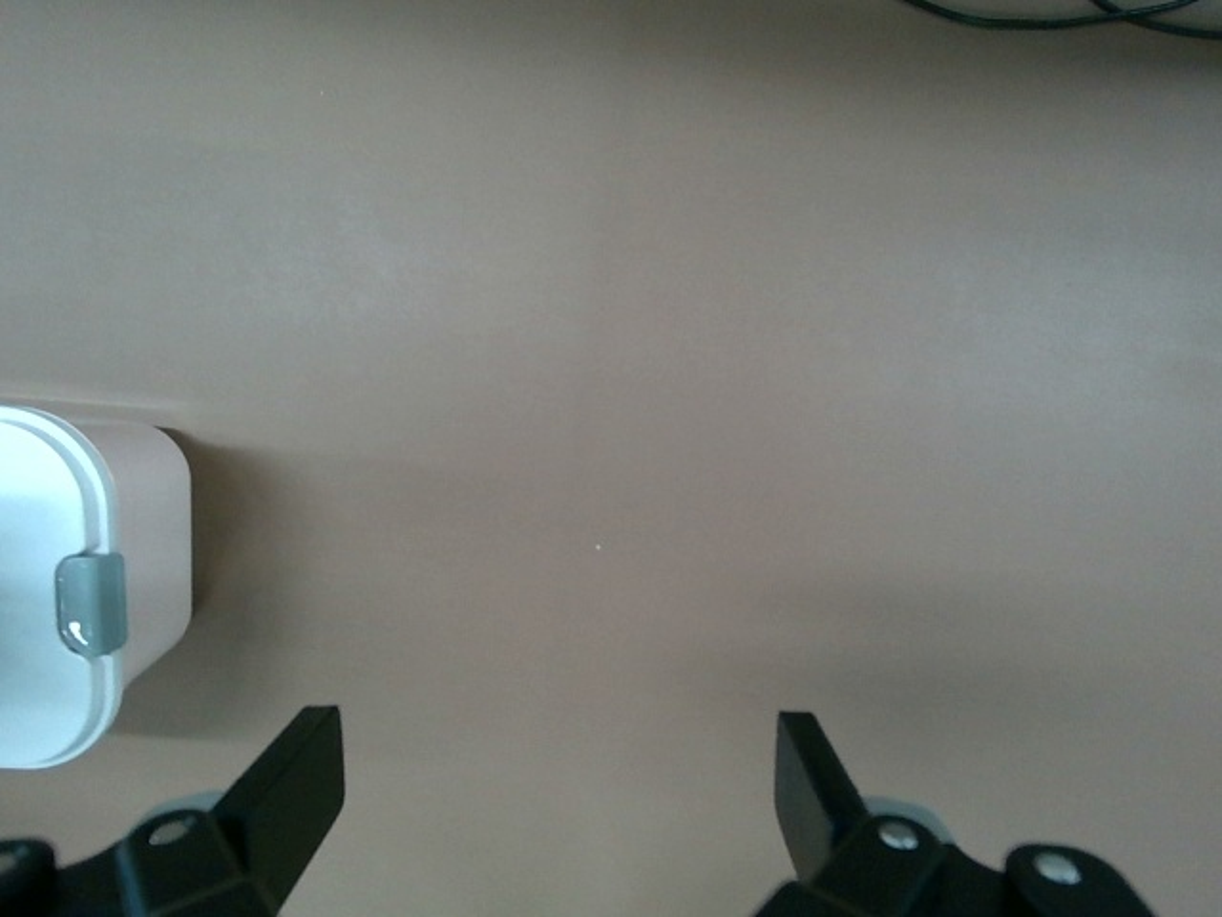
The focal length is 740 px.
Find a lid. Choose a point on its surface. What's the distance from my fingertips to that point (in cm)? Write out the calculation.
Where the fingertips would meet: at (567, 730), depth ~ 16.4 cm
Lid: at (62, 562), depth ~ 45.3 cm
Ahead = object depth - fingertip depth = 45.3 - 16.4 = 28.9 cm
Right of the fingertips ~ -33.2 cm
Down from the fingertips ~ 0.3 cm
Straight-line distance = sqrt(ahead**2 + right**2 + down**2) = sqrt(28.9**2 + (-33.2)**2 + 0.3**2) = 44.0 cm
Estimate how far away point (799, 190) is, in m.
0.581
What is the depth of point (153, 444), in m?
0.553
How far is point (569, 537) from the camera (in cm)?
61.0
